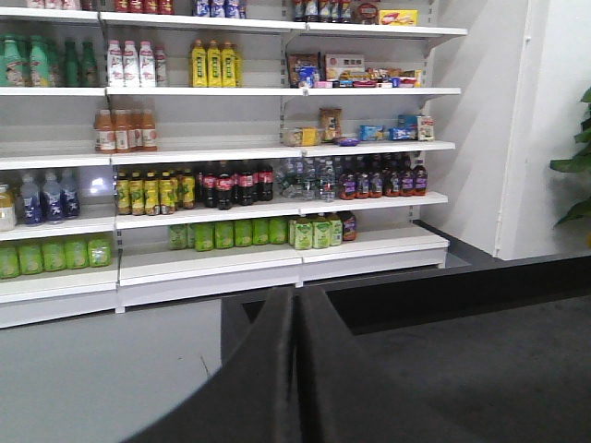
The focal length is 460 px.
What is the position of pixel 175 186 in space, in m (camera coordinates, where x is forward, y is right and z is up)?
(2.214, -0.566, 0.100)

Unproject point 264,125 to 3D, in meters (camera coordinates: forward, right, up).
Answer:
(2.497, -0.157, 0.446)

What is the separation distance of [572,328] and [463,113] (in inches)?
83.24

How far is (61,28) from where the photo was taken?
205.4 centimetres

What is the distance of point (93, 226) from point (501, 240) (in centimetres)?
204.9

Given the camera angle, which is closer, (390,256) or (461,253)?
(390,256)

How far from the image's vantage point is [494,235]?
8.177 ft

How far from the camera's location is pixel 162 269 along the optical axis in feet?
7.196

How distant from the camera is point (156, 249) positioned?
7.958 feet

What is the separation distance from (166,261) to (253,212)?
0.496 m

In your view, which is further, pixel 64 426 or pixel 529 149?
pixel 529 149

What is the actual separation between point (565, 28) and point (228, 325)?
225.2 cm

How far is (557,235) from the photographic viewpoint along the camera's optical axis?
2.477 meters

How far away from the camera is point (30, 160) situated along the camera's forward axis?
1.935 m

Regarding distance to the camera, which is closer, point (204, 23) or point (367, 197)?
point (204, 23)

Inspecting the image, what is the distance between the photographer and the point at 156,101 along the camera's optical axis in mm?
2266

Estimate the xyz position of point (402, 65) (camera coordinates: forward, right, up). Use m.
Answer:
(2.649, 0.628, 0.818)

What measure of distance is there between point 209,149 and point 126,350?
39.52 inches

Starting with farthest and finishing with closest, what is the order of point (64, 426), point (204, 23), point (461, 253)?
point (461, 253) → point (204, 23) → point (64, 426)

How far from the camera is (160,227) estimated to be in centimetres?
244.1

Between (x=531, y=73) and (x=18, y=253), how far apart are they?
251.8 cm

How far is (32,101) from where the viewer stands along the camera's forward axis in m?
2.107

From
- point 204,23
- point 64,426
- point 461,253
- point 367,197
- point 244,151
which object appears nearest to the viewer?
point 64,426
